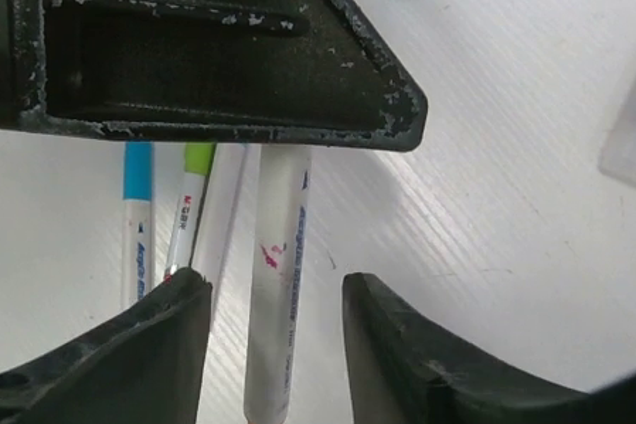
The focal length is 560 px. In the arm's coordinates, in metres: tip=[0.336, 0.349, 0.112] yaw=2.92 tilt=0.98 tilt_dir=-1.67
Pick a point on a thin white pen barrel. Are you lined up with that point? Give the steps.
Thin white pen barrel: pixel (284, 234)
Spot straight below the gripper: (274, 283)
Offset right in the image ≈ 0.006 m
Offset up in the image ≈ 0.013 m
Image right, in the arm's axes = (cos(yaw), sin(yaw)) = (cos(2.92), sin(2.92)) = (-0.976, 0.220)
Image up, in the arm's axes = (-sin(yaw), cos(yaw)) = (-0.220, -0.976)
Move = offset right * image right + offset up * image up = 0.006 * (-0.976, 0.220) + 0.013 * (-0.220, -0.976) = (-0.009, -0.011) m
New position = tip + move = (0.336, 0.349) + (-0.009, -0.011) = (0.327, 0.338) m
Distance to move = sqrt((-0.009)^2 + (-0.011)^2) = 0.014 m
Lined up (within 0.02 m)? 0.014 < 0.02, so yes
